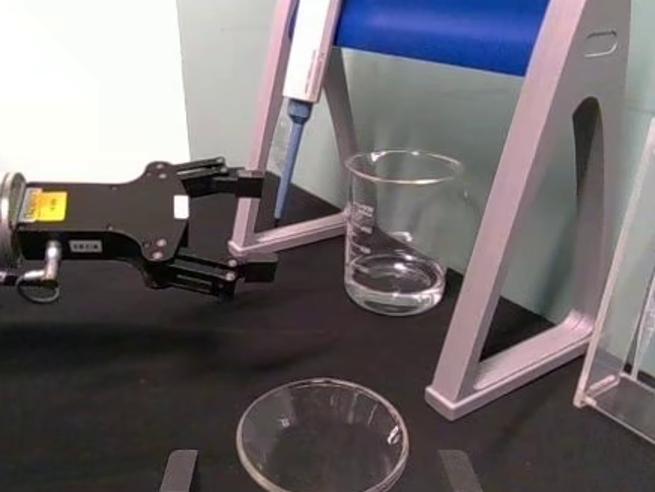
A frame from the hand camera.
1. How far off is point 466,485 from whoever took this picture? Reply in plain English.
Point 466,485 lies at roughly 5.8 inches from the camera.
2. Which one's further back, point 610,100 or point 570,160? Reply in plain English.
Between point 610,100 and point 570,160, the greater distance from the camera belongs to point 570,160.
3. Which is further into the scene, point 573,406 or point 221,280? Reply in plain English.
Comparing point 573,406 with point 221,280, the object at greater depth is point 573,406.
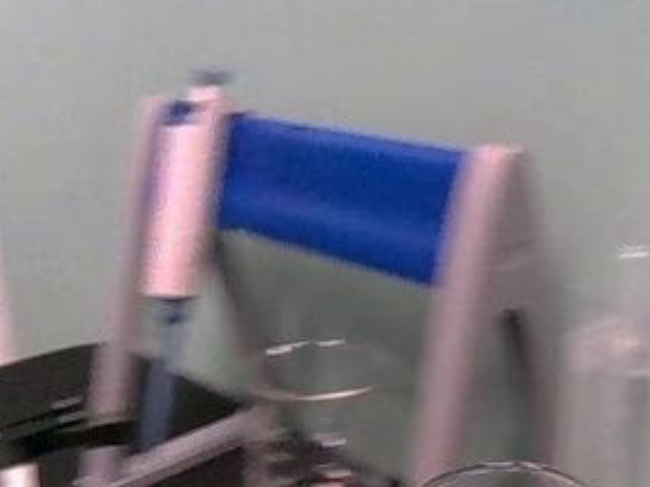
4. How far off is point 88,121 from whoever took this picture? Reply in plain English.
Point 88,121 lies at roughly 33.8 inches from the camera.
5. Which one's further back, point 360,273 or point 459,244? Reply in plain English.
Between point 360,273 and point 459,244, the greater distance from the camera belongs to point 360,273.
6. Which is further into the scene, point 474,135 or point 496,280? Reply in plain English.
Comparing point 474,135 with point 496,280, the object at greater depth is point 474,135.
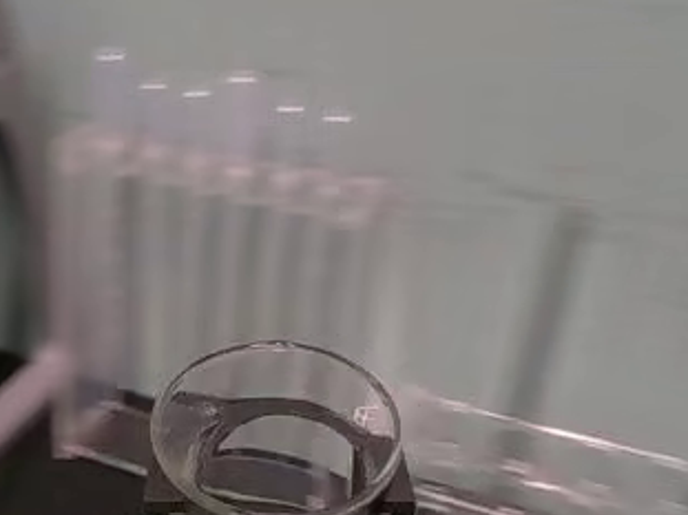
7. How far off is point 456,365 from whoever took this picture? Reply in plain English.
Point 456,365 lies at roughly 18.6 inches from the camera.
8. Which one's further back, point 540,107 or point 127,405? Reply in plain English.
Between point 540,107 and point 127,405, the greater distance from the camera belongs to point 127,405.
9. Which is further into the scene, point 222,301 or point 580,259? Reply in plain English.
Comparing point 222,301 with point 580,259, the object at greater depth is point 222,301.
